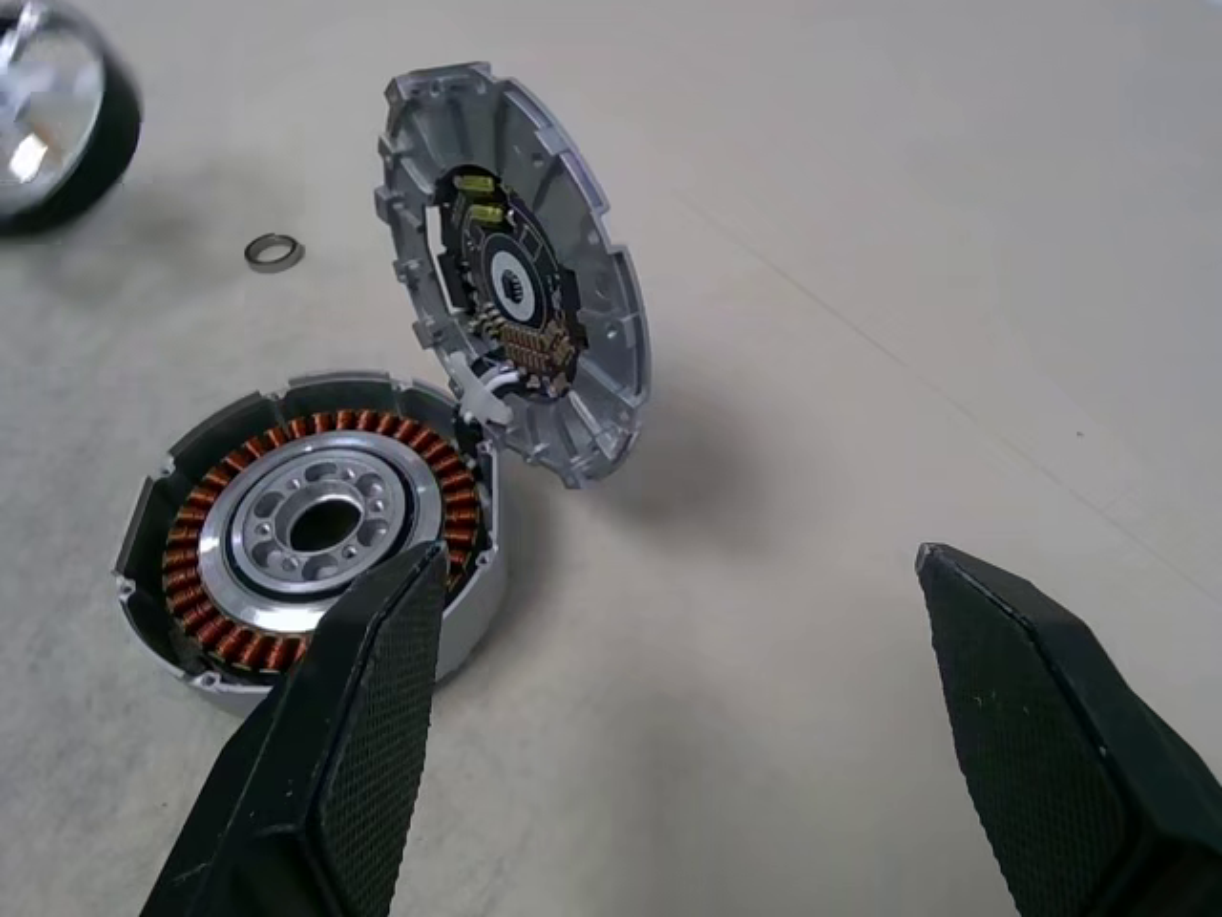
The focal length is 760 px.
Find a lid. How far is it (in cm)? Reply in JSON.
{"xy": [524, 295], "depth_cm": 16.3}
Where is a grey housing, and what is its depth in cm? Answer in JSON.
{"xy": [455, 115], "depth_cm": 14.3}
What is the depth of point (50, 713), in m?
0.17
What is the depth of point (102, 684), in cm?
17.8
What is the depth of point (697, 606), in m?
0.19
